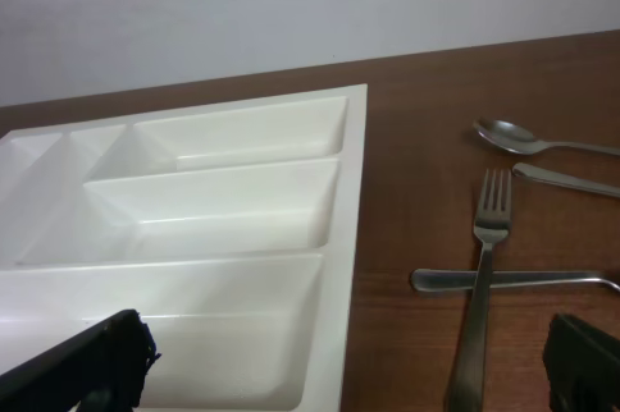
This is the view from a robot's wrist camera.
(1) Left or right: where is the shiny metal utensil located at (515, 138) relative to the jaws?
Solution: right
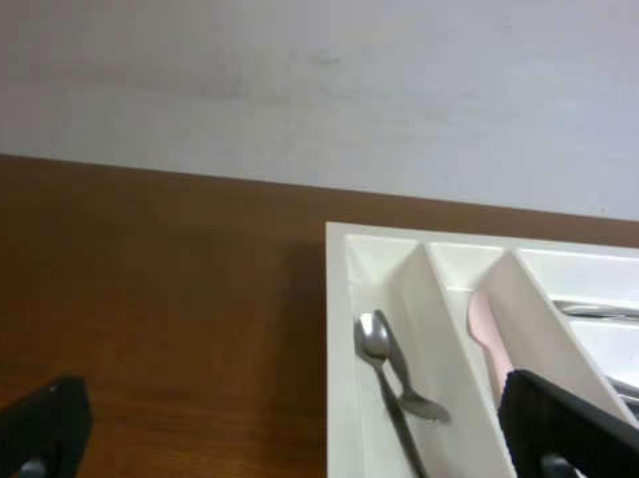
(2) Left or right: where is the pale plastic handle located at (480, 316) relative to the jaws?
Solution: right
